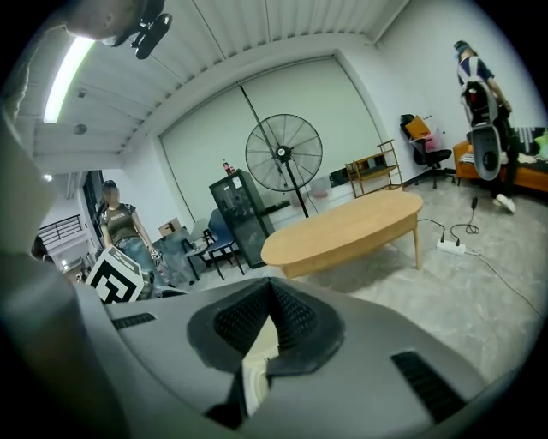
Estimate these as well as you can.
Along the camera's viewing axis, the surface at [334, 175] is 1.764 m out.
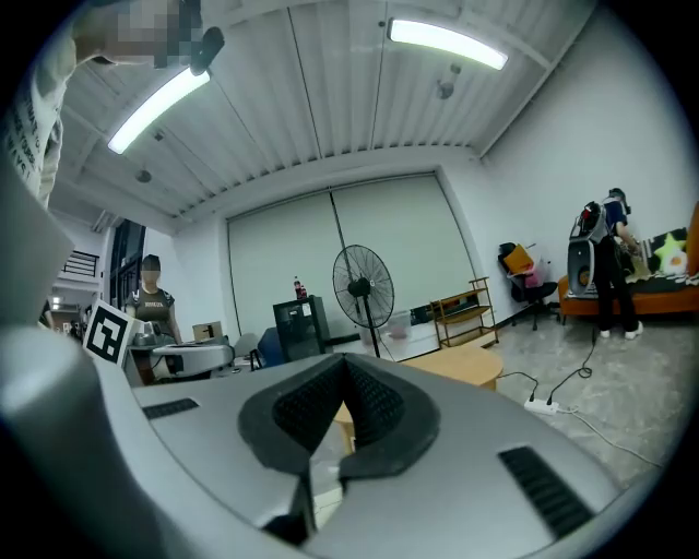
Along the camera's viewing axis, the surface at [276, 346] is 1.577 m out.
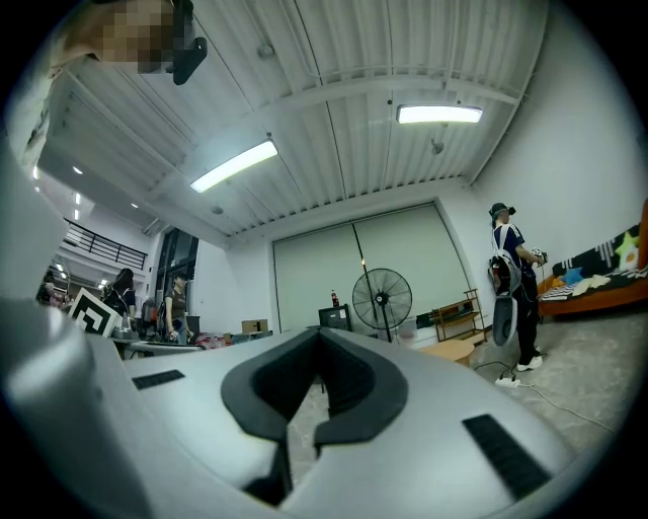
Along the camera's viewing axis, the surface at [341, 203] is 2.761 m out.
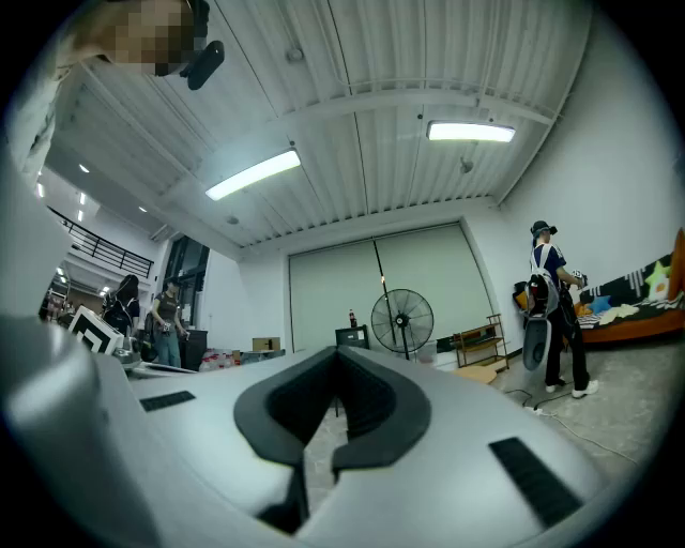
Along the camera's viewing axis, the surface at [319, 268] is 2.970 m out.
